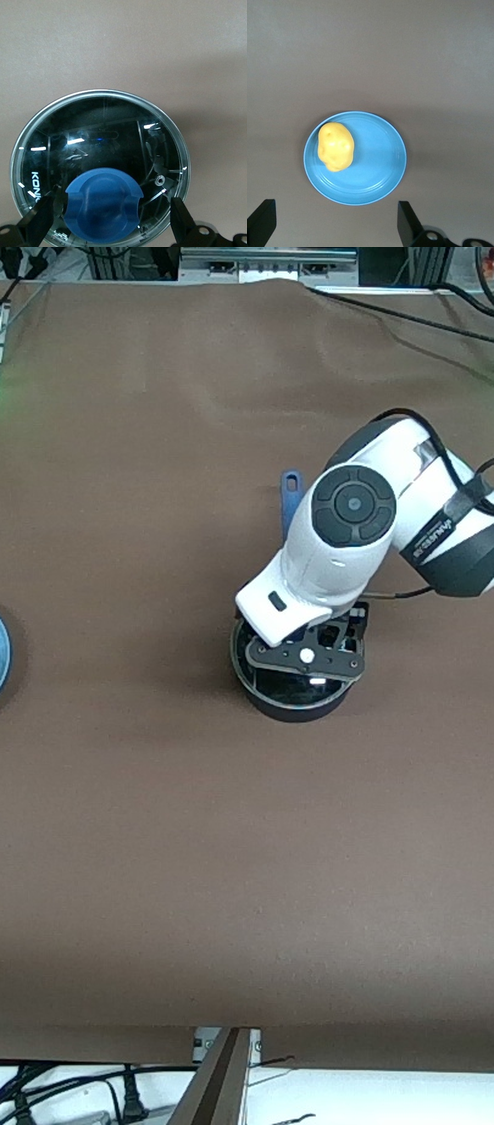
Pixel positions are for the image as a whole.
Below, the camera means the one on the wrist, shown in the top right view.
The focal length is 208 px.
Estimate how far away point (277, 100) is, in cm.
39.2
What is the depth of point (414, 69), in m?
0.375
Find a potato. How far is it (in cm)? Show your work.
Position in the image: (335, 146)
Edge pixels: (336, 122), (336, 171)
Size in the image = 171 − 122 = 49 px
Real size ≈ 9.1 cm
Depth = focal length × real size / size in the image = 208 × 9.1 / 49 = 38.6 cm
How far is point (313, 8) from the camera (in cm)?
34.7
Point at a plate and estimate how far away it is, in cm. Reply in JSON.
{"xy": [386, 161], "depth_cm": 42.1}
